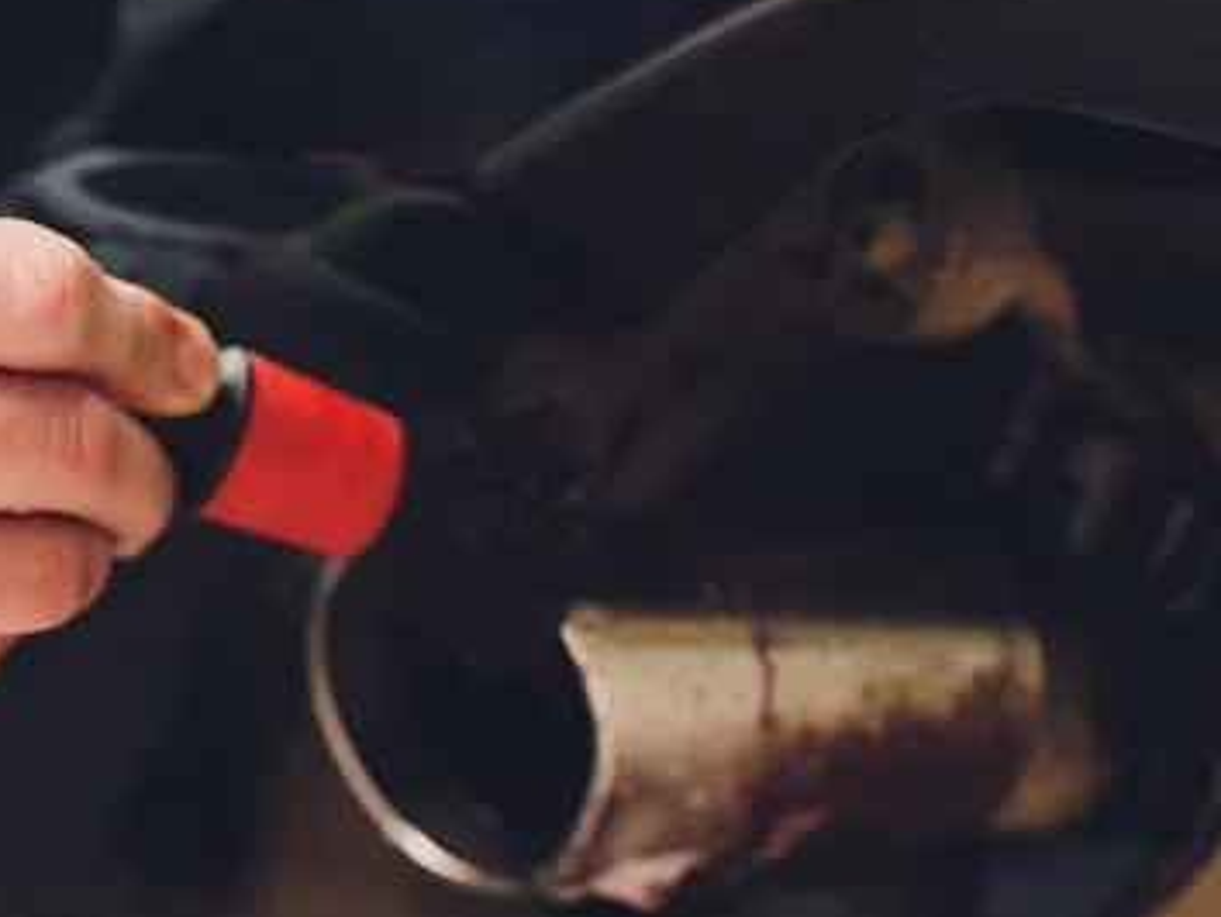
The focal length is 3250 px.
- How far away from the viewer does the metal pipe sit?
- 0.577 meters
